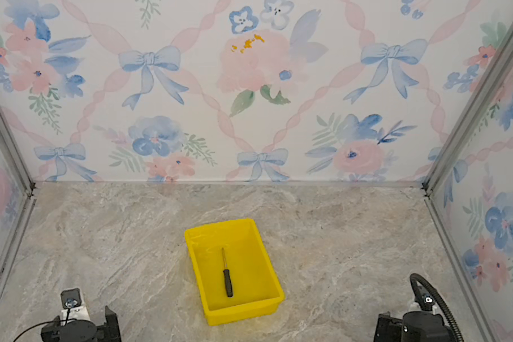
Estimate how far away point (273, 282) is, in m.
0.944
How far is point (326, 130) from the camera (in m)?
1.124
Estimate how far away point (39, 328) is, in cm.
95.2
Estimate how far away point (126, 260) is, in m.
1.061
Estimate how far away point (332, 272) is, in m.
1.041
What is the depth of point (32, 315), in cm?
96.9
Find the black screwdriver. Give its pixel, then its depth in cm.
(227, 271), 102.9 cm
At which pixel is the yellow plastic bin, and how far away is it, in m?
(258, 290), 0.988 m
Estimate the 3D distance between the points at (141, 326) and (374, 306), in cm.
54.0
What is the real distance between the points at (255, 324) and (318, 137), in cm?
53.6
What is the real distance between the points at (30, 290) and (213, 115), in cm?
62.5
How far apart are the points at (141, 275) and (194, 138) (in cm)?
39.9
